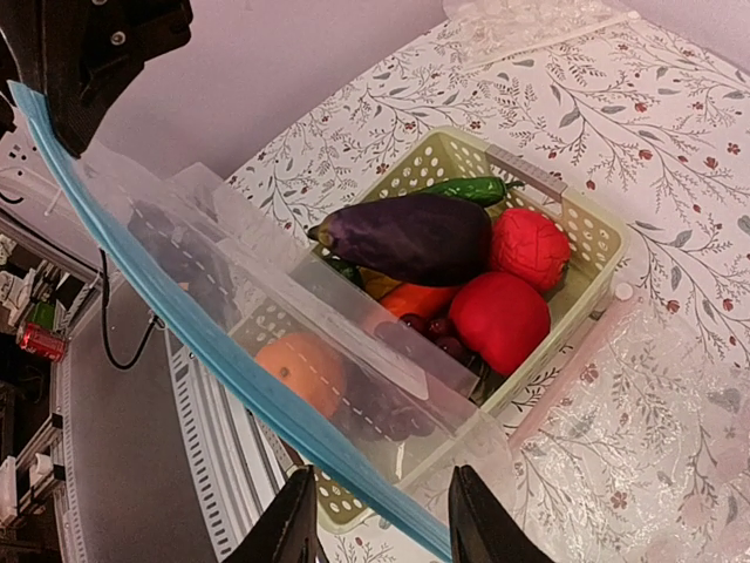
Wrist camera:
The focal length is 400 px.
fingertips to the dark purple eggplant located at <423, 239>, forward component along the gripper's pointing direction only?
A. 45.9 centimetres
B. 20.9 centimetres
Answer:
B
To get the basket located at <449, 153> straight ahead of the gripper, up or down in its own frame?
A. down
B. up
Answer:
B
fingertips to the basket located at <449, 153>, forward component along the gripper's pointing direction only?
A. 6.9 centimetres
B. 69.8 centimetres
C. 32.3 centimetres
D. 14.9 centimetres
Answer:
C
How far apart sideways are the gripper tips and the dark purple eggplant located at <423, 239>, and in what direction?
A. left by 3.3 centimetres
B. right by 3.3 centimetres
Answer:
B
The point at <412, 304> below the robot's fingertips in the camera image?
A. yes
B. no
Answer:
B
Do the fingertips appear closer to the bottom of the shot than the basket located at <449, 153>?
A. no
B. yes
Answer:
B
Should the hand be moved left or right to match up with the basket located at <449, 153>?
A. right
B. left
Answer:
A
